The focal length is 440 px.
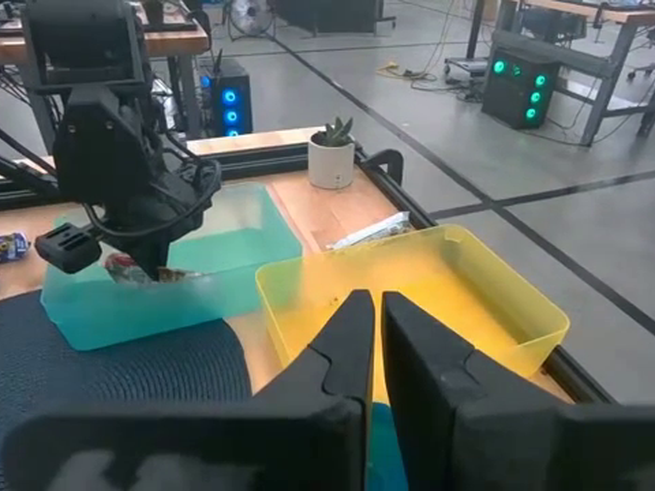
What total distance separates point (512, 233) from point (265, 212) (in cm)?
189.5

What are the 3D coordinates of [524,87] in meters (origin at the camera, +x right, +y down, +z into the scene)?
(1.487, -1.189, 3.272)

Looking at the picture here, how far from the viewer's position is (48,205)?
67.2cm

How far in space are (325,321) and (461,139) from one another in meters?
2.989

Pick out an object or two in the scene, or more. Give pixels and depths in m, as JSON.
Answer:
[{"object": "yellow tray", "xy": [496, 307], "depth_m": 0.487}]

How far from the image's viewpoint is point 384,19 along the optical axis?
20.308ft

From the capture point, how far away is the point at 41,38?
314 mm

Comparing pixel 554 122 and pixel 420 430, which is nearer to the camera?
pixel 420 430

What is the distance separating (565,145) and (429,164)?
1145 mm

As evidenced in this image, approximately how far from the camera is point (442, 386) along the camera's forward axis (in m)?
0.064

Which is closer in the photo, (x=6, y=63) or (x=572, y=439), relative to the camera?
(x=572, y=439)

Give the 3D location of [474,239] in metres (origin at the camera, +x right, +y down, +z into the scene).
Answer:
(0.169, -0.007, 0.506)

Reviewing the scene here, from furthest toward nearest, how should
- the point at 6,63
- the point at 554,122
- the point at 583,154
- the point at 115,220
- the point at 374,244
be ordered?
1. the point at 554,122
2. the point at 583,154
3. the point at 6,63
4. the point at 374,244
5. the point at 115,220

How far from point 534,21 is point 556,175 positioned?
1.613 meters

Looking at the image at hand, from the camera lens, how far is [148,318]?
443mm

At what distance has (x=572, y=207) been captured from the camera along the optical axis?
2415 millimetres

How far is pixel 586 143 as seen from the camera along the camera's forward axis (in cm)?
311.6

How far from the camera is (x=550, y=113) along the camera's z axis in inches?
141.25
